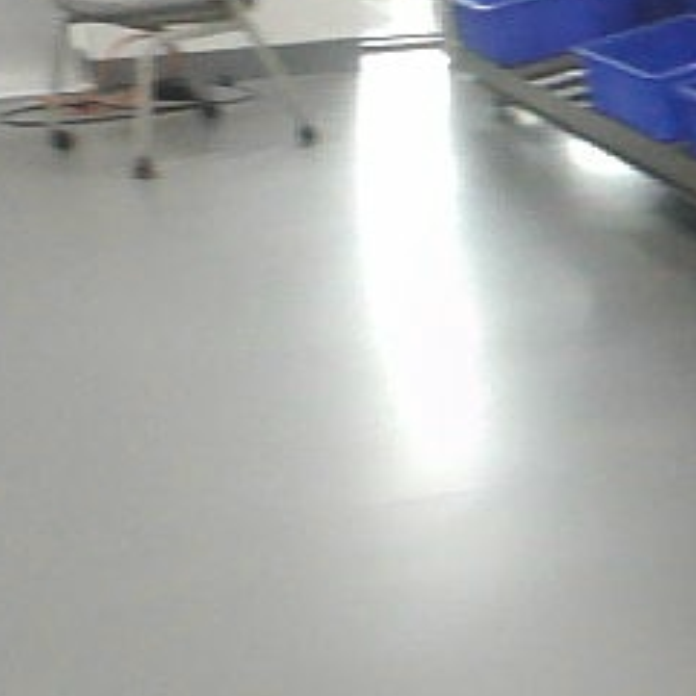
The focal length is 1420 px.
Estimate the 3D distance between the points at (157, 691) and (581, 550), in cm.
59.7
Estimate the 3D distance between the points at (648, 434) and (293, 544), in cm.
63.0
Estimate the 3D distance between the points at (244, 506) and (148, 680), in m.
0.403
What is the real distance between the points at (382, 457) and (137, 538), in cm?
40.7
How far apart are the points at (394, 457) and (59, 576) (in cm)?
51.6
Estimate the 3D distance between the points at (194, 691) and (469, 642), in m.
0.330
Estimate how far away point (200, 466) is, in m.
2.256
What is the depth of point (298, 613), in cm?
178.6
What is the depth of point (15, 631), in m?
1.802
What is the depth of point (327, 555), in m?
1.944
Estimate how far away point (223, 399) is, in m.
2.426
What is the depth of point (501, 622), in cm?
179.4
